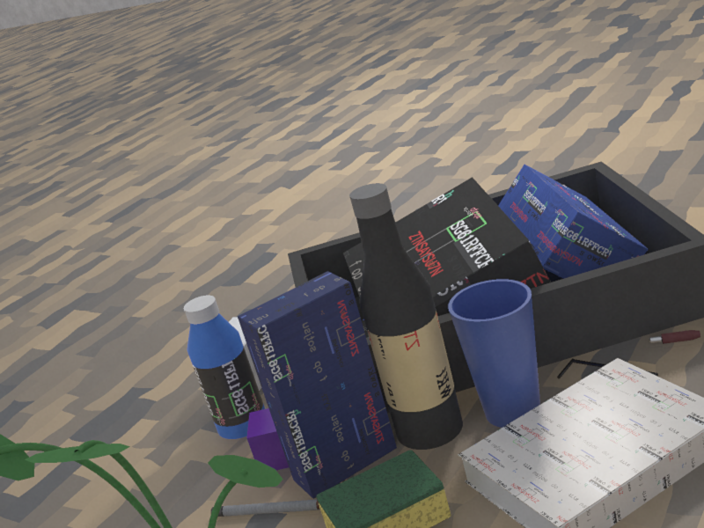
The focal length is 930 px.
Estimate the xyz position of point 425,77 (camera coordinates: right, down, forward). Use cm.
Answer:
(15.2, -38.8, 192.5)

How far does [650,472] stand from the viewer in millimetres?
670

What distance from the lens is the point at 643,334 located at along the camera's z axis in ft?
2.854

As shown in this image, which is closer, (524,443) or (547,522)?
(547,522)

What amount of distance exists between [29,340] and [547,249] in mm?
697

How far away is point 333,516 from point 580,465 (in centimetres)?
18.8

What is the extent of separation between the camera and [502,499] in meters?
0.703

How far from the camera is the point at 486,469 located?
0.710m

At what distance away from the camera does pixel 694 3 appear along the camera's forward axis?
1913 millimetres

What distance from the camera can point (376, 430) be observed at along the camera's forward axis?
0.791 m

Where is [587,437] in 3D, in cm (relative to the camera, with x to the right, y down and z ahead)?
(18.1, 13.4, 71.4)

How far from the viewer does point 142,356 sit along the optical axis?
1091mm

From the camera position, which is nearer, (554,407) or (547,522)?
(547,522)

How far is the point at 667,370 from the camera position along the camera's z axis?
813 mm

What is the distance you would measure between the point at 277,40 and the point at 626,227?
1881 mm

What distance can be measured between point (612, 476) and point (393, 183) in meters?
0.796

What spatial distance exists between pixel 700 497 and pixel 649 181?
59.4 centimetres

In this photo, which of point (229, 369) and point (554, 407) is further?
point (229, 369)

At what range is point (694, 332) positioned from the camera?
0.840m

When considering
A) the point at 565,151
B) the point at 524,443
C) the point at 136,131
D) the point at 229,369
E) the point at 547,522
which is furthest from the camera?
the point at 136,131

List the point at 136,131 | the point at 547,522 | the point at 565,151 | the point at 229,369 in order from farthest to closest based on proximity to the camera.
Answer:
the point at 136,131 → the point at 565,151 → the point at 229,369 → the point at 547,522

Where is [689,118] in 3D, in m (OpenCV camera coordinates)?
(0.488, -0.211, 1.342)

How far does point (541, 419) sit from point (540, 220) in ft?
0.863
